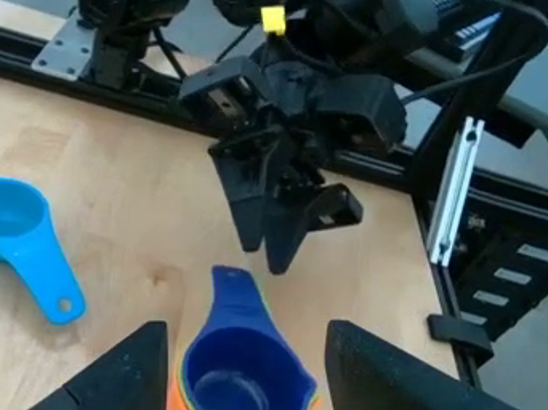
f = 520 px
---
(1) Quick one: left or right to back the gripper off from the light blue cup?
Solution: right
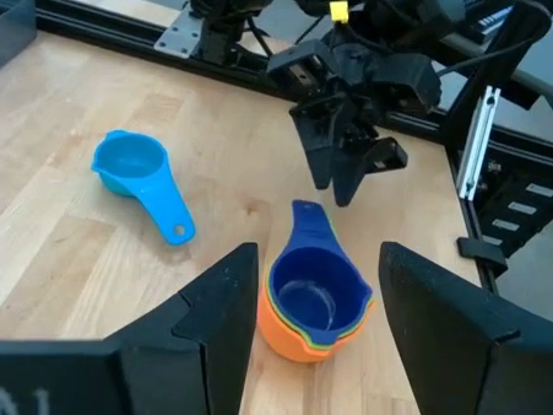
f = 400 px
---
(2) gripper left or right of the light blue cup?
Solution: right
